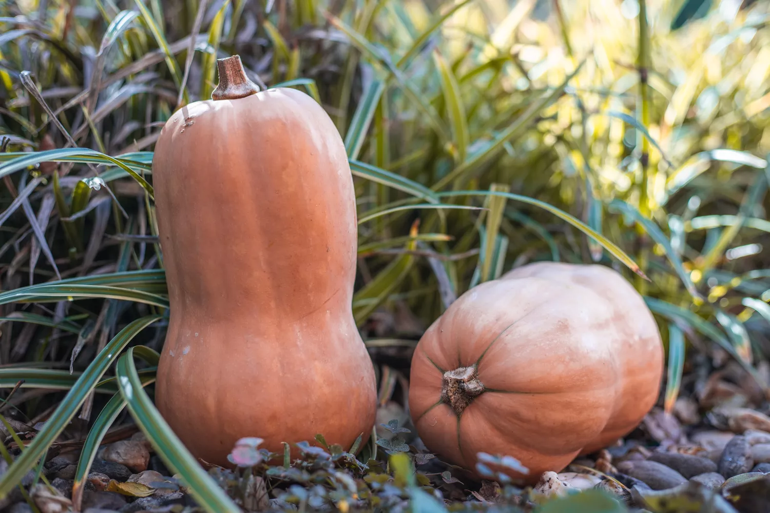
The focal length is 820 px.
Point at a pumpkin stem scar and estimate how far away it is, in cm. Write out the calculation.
Location: (460, 388)
Edges: (452, 408), (473, 365)
Size in the image = √((473 - 452)² + (408 - 365)²) = 48 px
Real size ≈ 2.8 cm
Depth = focal length × real size / size in the image = 820 × 2.8 / 48 = 47.8 cm
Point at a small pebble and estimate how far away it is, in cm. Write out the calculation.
Location: (653, 474)
Edges: (617, 465), (685, 482)
Size in the image = √((685 - 617)² + (482 - 465)²) = 70 px
Real size ≈ 4.4 cm
Depth = focal length × real size / size in the image = 820 × 4.4 / 70 = 51.5 cm
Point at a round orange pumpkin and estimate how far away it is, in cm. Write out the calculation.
Location: (257, 274)
Edges: (235, 55), (272, 449)
Size in the image = √((272 - 235)² + (449 - 55)²) = 396 px
Real size ≈ 22.2 cm
Depth = focal length × real size / size in the image = 820 × 22.2 / 396 = 46.0 cm
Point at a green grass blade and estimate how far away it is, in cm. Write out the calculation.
Location: (561, 215)
Edges: (440, 192), (648, 278)
Size in the image = √((648 - 440)² + (278 - 192)²) = 225 px
Real size ≈ 13.8 cm
Depth = focal length × real size / size in the image = 820 × 13.8 / 225 = 50.3 cm
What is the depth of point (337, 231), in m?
0.470
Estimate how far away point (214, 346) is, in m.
0.460
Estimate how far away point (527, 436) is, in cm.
47.3
